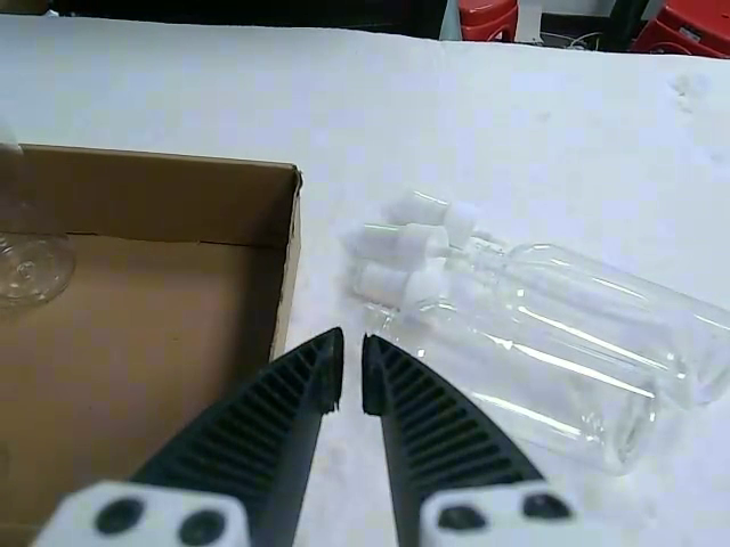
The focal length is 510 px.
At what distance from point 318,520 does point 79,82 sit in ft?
1.057

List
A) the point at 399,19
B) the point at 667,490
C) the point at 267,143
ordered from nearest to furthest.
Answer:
the point at 667,490 → the point at 267,143 → the point at 399,19

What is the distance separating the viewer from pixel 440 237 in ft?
0.805

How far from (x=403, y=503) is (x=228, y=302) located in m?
0.166

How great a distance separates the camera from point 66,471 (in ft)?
0.611

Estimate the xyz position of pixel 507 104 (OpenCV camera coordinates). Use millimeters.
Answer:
(94, -121, 368)

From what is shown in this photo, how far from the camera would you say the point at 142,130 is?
318 millimetres

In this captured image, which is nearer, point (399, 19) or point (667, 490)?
point (667, 490)

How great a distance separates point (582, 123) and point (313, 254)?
223 millimetres

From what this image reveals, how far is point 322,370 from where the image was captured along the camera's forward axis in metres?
0.127

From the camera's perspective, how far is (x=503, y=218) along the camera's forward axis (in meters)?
0.292

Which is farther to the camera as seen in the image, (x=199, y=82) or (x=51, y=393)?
(x=199, y=82)

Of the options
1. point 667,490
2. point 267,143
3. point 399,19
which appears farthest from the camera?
point 399,19

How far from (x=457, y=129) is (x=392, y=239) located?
0.136 metres

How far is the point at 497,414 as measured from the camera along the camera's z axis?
8.44 inches

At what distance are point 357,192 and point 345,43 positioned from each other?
0.566 feet

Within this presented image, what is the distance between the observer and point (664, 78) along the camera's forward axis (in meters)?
0.411

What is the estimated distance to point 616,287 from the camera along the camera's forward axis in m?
0.264

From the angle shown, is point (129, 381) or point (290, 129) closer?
point (129, 381)

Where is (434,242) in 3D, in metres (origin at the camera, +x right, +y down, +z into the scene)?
(0.027, -0.015, 0.240)

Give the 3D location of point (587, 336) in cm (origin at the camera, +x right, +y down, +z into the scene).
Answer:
(10.0, 3.0, 24.3)

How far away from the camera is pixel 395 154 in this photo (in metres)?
0.322

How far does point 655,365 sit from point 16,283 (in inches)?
11.44
